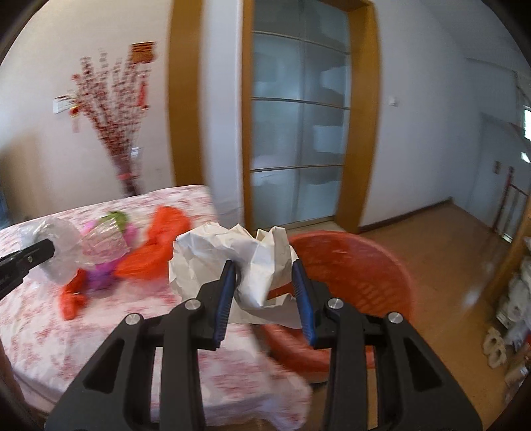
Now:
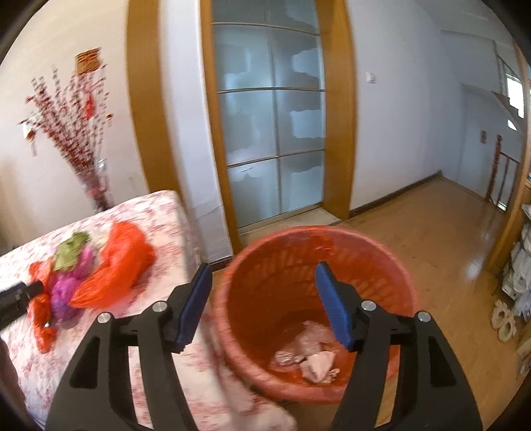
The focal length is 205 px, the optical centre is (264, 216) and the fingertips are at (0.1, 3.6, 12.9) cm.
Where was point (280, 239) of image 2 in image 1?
[306, 239]
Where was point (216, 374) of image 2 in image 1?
[256, 339]
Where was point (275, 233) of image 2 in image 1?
[301, 234]
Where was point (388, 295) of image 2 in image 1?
[394, 302]
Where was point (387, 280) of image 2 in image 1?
[394, 289]
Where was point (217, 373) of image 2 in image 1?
[256, 338]
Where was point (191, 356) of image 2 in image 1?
[233, 325]
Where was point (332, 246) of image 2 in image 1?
[348, 250]
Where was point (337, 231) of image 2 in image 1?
[354, 238]
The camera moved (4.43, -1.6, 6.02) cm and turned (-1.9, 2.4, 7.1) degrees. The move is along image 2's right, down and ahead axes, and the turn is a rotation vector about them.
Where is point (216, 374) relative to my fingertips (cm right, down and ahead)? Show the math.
Match in image 1: (256, 339)
Lens distortion: too large to triangulate
Estimated depth ~ 15.2 cm
Right of the camera ~ -4.7 cm
Down from the camera ~ 15.6 cm
From the fingertips = (right, down, depth) - fingertips = (-4.7, 15.6, 15.2) - (0.1, 3.6, 12.9) = (-4.8, 12.0, 2.3) cm
Between the fingers? no
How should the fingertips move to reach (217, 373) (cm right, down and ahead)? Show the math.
Match in image 1: (256, 338)
Lens distortion: too large to triangulate
Estimated depth ~ 15.6 cm
Right of the camera ~ -4.7 cm
Down from the camera ~ 15.8 cm
From the fingertips = (right, down, depth) - fingertips = (-4.7, 15.8, 15.6) - (0.1, 3.6, 12.9) = (-4.8, 12.2, 2.7) cm
Between the fingers? no
